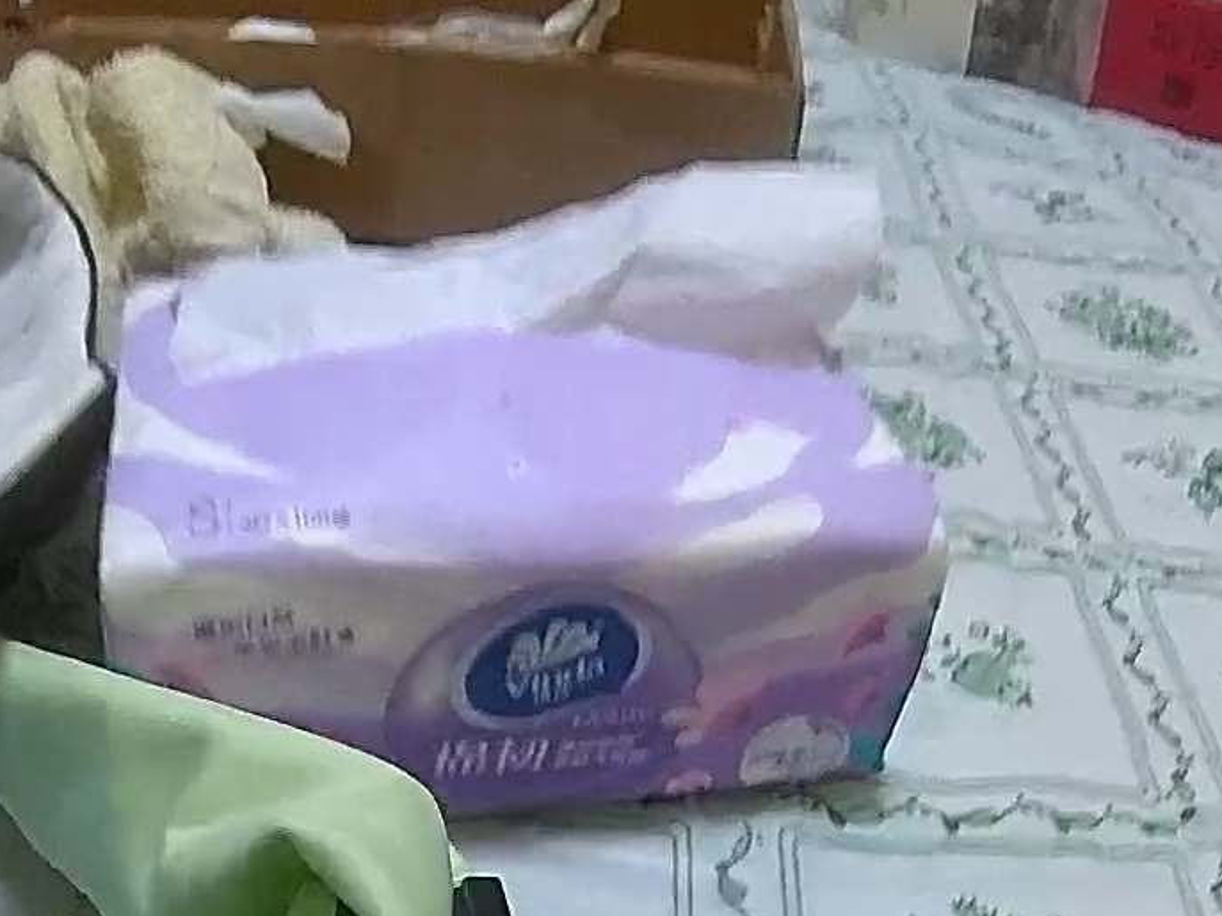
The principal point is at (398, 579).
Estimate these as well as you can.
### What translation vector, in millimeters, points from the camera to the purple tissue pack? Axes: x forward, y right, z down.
(197, 17, -3)

